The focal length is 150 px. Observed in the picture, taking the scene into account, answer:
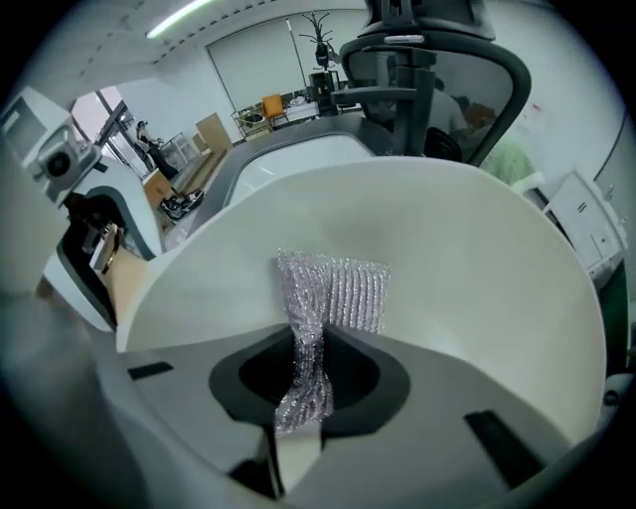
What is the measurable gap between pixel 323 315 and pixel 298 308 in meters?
0.019

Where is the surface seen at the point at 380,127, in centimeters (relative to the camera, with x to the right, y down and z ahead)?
(17.6, -34.0, 32.9)

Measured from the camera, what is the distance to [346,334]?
0.291ft

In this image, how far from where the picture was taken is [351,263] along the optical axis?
0.115 metres

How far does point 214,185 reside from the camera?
0.332 metres

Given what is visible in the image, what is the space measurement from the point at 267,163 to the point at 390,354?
17.52 inches

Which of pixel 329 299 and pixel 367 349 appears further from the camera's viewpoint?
pixel 329 299

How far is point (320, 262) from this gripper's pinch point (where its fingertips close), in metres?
0.045

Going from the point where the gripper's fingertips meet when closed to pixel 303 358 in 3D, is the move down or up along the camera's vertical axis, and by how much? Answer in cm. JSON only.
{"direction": "down", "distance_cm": 2.5}

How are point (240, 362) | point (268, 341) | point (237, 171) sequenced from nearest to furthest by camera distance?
1. point (240, 362)
2. point (268, 341)
3. point (237, 171)

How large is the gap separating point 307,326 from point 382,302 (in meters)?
0.063

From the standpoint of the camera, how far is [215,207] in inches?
10.94

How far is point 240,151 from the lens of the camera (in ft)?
1.389

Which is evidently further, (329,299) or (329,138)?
(329,138)

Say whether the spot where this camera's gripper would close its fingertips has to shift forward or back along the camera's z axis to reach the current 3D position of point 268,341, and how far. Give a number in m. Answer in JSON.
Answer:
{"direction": "back", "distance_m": 0.030}

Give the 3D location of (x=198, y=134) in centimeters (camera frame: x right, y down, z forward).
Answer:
(-283.2, -276.3, 247.4)

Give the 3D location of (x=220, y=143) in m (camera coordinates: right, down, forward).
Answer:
(-2.314, -2.555, 2.773)

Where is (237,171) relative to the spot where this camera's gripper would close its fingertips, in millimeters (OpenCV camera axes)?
(-205, -263, 239)

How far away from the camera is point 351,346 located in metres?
0.074

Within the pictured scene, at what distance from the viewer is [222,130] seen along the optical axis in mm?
2568

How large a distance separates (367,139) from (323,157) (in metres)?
0.115

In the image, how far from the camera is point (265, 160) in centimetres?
36.4

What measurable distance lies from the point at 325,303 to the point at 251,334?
0.055 metres

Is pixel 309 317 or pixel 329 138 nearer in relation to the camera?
pixel 309 317

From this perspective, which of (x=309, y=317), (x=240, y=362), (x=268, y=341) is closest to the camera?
(x=240, y=362)

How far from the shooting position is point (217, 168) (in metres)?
2.573

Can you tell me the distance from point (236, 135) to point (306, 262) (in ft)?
13.966
